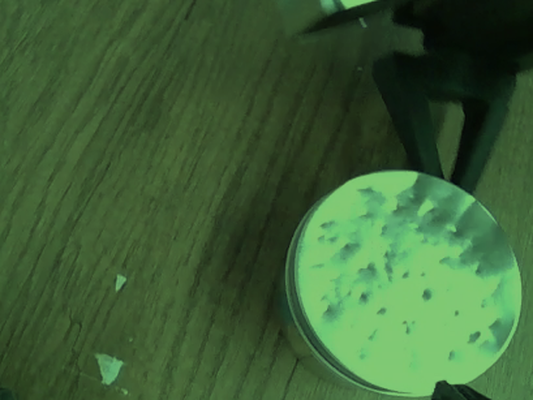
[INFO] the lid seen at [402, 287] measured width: 8.3 centimetres
